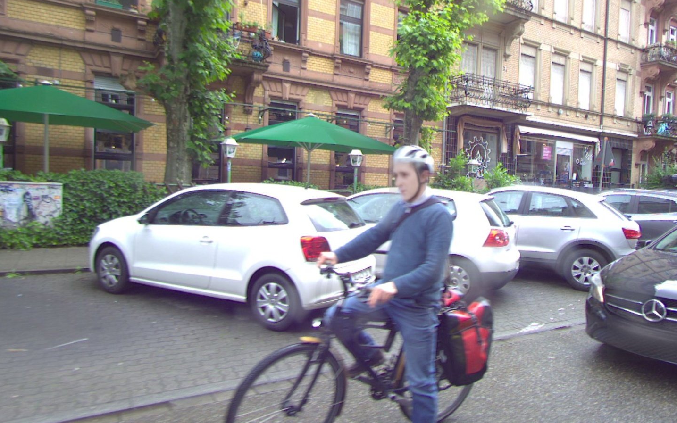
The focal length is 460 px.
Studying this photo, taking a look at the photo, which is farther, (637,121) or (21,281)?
(637,121)

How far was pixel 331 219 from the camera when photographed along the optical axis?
492 centimetres

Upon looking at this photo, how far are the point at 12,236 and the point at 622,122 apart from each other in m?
26.0

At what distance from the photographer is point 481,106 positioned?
1752 centimetres

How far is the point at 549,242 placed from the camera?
25.1 feet

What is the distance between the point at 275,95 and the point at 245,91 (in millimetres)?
1002

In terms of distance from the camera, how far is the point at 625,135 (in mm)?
23697

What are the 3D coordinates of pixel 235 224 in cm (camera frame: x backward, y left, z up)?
(-506, 110, -14)

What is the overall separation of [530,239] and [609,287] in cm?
364

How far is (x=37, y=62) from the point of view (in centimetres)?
1152

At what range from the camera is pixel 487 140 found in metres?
19.4

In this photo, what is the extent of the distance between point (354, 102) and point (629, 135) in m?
17.0

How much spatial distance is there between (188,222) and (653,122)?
25.7m

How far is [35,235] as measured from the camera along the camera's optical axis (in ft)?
26.6

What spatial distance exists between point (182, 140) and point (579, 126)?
19142 mm

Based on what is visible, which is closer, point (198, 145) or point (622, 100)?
point (198, 145)

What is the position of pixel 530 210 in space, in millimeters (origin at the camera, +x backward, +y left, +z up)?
(-7763, -3266, 13)

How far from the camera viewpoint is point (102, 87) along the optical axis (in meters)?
12.4

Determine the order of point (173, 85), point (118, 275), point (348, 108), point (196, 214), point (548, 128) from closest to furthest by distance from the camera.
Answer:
point (196, 214), point (118, 275), point (173, 85), point (348, 108), point (548, 128)

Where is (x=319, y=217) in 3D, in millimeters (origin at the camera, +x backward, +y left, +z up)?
(-4850, 192, -61)

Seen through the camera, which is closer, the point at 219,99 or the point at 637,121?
the point at 219,99

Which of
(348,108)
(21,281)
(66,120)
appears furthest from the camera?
(348,108)

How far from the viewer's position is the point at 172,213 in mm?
5425
